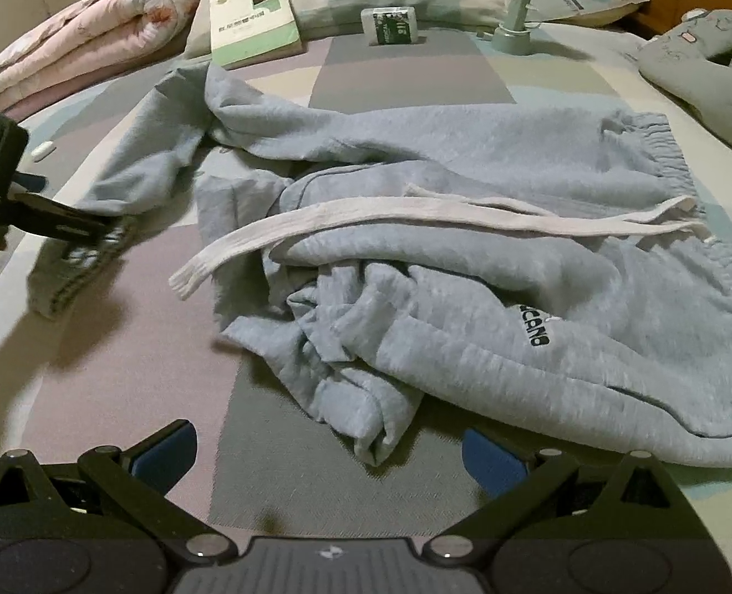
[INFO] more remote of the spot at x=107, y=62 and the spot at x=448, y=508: spot at x=107, y=62
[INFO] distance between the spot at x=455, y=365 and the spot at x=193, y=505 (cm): 14.7
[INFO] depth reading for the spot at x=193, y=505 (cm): 17.7
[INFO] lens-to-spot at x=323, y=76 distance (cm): 51.9
